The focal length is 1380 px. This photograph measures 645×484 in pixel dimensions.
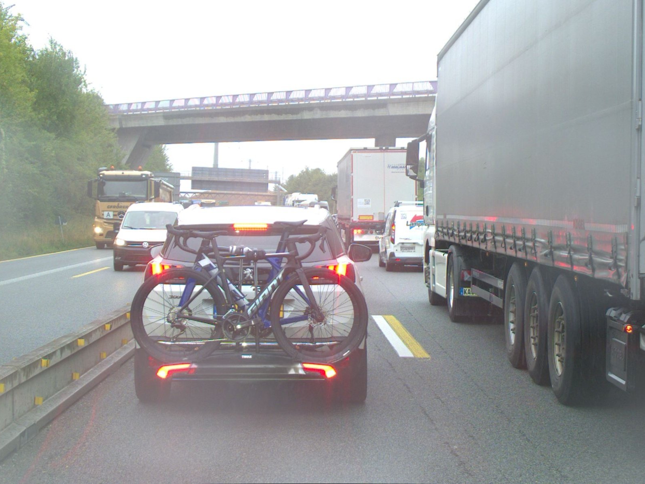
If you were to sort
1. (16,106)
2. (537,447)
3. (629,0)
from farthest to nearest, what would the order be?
(16,106) > (537,447) > (629,0)

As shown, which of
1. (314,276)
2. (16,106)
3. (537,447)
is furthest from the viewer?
(16,106)

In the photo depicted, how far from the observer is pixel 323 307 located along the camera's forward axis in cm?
955

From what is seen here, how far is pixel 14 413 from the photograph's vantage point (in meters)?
8.09

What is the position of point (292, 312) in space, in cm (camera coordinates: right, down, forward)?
(-22, 51, 1015)

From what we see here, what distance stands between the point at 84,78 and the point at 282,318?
2840 inches

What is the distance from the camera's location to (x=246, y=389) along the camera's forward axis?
949 centimetres

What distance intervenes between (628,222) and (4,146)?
4798cm

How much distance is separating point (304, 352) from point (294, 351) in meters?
0.09

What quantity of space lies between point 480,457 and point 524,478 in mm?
671

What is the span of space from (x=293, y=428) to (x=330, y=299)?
111 centimetres

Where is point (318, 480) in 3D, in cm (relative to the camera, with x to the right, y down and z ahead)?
(-2, 145, 846)

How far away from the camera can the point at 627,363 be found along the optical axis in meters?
8.06

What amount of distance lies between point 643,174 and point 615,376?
117 cm

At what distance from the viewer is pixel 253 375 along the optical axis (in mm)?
9490

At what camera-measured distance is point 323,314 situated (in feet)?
31.3

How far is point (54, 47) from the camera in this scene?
79315 mm

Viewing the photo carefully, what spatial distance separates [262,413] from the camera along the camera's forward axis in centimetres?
945

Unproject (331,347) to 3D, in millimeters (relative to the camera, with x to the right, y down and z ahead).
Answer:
(64, 724, 9508)

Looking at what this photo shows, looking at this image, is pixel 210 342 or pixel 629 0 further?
pixel 210 342

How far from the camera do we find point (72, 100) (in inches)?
3138

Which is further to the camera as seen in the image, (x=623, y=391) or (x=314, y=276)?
(x=314, y=276)

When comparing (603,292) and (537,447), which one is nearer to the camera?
(603,292)
